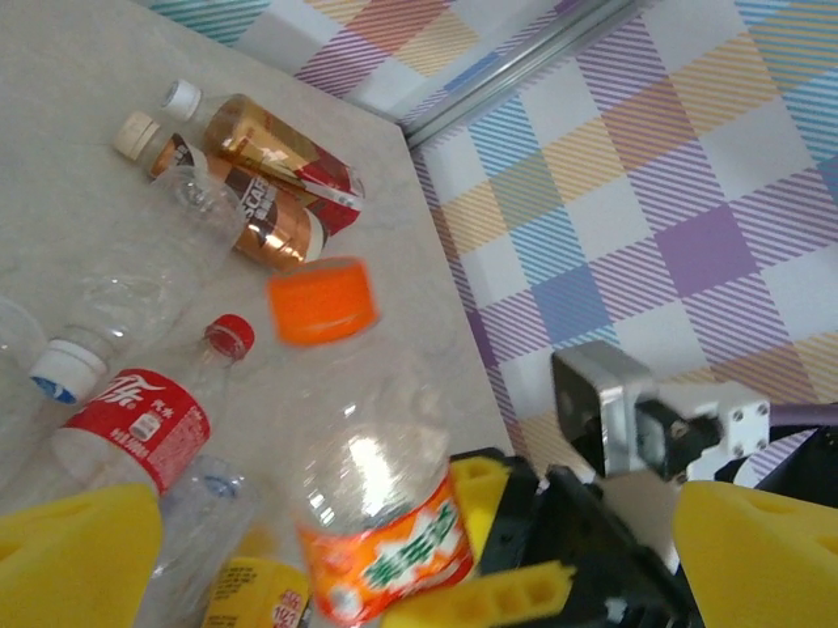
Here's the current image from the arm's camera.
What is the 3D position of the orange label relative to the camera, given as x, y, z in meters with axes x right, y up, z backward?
(-0.007, -0.069, -0.152)
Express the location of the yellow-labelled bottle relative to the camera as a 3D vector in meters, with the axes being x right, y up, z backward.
(-0.086, -0.151, -0.281)
